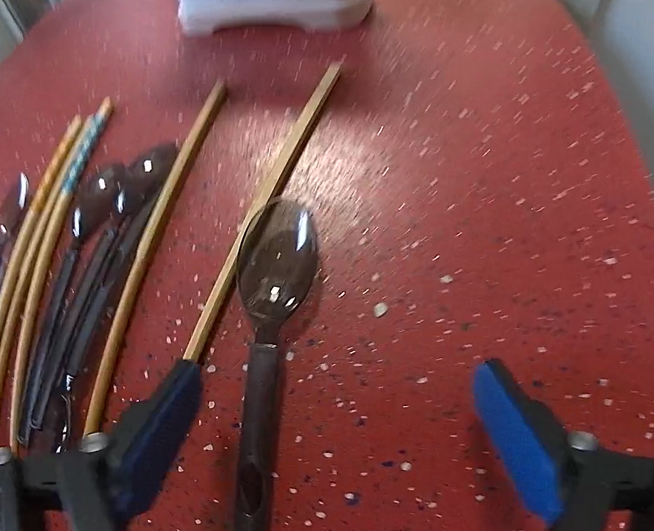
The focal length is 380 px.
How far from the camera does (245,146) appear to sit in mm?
185

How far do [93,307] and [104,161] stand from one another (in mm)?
99

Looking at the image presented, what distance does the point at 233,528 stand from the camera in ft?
0.36

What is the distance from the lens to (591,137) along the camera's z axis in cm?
16.8

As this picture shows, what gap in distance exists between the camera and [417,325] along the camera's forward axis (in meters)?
0.14

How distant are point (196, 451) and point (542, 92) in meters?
0.26

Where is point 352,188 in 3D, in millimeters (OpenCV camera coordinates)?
(11, -35, 167)

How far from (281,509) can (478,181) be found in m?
0.16

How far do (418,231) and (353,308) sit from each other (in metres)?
0.04

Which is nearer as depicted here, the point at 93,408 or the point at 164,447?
the point at 164,447

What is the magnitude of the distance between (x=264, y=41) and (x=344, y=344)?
0.709 feet

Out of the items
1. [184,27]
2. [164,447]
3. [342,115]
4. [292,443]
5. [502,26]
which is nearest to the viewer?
[164,447]

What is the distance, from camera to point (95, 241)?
170 mm

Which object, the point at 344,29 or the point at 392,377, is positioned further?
the point at 344,29

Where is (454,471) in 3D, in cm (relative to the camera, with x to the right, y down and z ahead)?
(4.5, 7.3, 11.3)

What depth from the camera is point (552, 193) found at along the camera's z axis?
15.6cm

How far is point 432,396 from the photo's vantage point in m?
0.13

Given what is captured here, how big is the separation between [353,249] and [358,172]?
0.04m

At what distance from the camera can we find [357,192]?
166 millimetres

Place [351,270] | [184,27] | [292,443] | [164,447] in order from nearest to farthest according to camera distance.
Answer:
[164,447] → [292,443] → [351,270] → [184,27]

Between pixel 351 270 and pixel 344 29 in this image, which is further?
pixel 344 29

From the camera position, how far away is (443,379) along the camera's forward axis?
12.8 cm

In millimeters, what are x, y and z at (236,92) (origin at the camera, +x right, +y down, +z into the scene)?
(-55, -105, 207)
